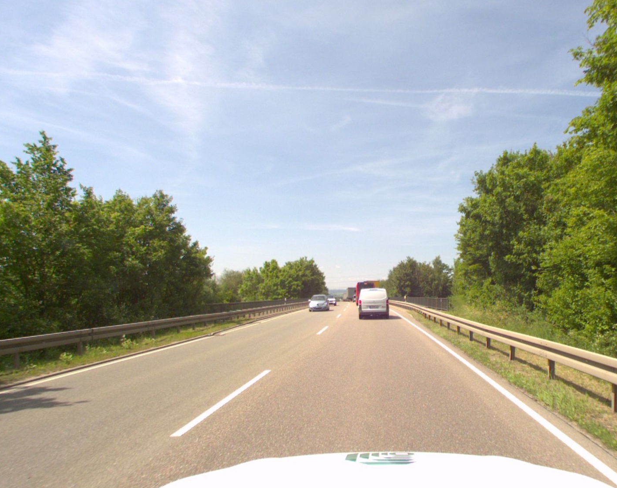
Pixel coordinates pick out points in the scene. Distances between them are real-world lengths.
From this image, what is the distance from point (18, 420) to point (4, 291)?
461 inches

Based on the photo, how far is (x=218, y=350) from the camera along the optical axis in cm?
1250

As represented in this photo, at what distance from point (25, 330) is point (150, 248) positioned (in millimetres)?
8276

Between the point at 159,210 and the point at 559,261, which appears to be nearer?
the point at 559,261

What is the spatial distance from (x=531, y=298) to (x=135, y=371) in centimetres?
1228

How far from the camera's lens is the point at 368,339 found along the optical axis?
14.1 metres

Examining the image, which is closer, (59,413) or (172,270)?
(59,413)

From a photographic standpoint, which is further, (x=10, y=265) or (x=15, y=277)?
(x=15, y=277)

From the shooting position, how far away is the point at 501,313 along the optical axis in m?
17.8

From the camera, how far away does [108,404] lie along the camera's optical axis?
6.44m

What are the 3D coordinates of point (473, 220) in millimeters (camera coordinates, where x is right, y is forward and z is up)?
(7418, 18174, 1052)

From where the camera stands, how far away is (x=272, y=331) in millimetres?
18581

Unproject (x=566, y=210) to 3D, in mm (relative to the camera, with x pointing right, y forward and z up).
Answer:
(9552, 14576, 1231)

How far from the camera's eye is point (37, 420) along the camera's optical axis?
5893 millimetres

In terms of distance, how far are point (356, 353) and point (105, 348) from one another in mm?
8291

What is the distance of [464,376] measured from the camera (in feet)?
23.2

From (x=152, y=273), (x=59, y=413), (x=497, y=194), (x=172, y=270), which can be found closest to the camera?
(x=59, y=413)

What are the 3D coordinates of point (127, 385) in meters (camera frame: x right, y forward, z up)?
(-3.12, 7.85, -2.50)

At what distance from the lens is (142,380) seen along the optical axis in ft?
27.4

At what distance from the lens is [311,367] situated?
28.7 ft

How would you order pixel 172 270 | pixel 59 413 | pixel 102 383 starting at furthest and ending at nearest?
pixel 172 270 > pixel 102 383 > pixel 59 413

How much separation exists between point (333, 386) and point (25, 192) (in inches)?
586

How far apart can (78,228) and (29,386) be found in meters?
10.4
